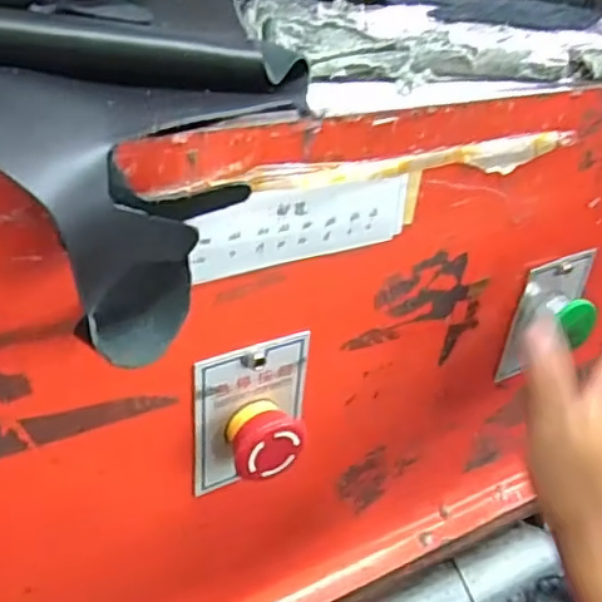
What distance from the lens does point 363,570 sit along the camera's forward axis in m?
0.49

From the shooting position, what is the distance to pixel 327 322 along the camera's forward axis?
1.169ft

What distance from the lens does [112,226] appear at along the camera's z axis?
24.0 centimetres

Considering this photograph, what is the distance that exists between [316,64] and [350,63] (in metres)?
0.02

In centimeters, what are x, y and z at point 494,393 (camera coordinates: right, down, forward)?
(12.7, 6.0, 46.0)

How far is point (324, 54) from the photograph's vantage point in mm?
326

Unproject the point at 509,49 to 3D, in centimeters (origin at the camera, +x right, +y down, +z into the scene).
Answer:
(10.5, -12.6, 34.9)

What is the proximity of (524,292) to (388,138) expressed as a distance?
0.18 meters

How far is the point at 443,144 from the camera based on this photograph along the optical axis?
324 millimetres

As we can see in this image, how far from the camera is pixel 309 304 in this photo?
0.34 meters

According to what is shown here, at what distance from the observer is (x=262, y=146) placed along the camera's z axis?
27.5 cm

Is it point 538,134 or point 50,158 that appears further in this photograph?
point 538,134

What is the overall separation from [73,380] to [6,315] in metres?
0.04

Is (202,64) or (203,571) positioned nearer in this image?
(202,64)

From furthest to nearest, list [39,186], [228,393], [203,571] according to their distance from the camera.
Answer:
[203,571], [228,393], [39,186]

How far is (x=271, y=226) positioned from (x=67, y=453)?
133 mm

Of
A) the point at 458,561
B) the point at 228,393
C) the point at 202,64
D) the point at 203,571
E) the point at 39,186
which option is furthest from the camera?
the point at 458,561

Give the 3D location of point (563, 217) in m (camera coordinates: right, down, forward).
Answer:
(0.154, -0.049, 0.410)

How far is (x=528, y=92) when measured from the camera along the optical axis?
331 millimetres

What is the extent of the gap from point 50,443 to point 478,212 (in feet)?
0.76

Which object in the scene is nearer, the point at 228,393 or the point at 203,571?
the point at 228,393

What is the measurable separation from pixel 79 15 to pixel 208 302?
0.13 meters

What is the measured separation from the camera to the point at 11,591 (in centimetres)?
34.1
